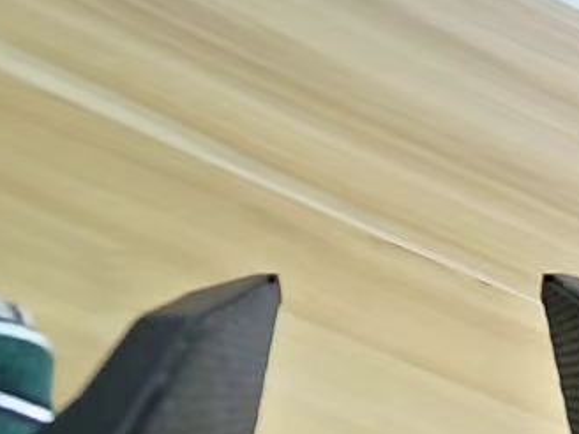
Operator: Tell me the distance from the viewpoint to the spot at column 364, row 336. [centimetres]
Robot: 22 centimetres
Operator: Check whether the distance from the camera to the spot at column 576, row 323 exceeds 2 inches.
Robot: yep
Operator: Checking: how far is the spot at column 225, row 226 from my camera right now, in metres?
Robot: 0.25 metres
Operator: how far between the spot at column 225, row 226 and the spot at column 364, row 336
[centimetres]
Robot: 8 centimetres
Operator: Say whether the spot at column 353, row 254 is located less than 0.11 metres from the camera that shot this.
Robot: nope
